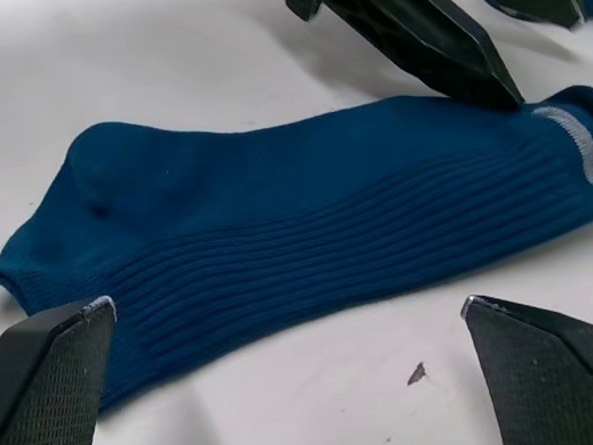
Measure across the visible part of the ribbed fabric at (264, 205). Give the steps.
Actual size: about 18.7 cm
Opposite edges: (17, 298), (577, 88)
Size in the image = sqrt((577 - 17)^2 + (298 - 88)^2) = 598 px
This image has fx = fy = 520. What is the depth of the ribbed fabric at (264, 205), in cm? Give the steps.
Depth = focal length * actual size / size in the image = 520 * 18.7 / 598 = 16.3 cm
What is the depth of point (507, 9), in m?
0.22
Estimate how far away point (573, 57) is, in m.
0.20
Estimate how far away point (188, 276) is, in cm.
15.2
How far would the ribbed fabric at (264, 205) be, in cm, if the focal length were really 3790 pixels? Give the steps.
Depth = focal length * actual size / size in the image = 3790 * 18.7 / 598 = 118.5 cm
